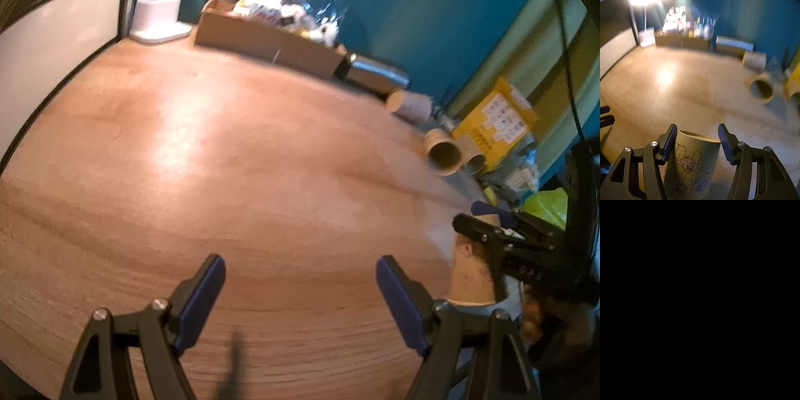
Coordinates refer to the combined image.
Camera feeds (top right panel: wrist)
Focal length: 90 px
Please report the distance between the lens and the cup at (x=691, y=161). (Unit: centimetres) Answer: Roughly 8.1 cm from the viewpoint.
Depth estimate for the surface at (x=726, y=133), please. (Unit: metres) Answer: Roughly 0.098 m.
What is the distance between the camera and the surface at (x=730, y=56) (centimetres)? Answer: 35.7 cm or so.
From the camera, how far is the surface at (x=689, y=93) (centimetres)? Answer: About 23.9 cm.
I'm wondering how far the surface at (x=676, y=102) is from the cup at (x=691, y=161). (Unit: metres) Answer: Close to 0.157 m.
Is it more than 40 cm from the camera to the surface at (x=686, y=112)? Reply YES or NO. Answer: NO
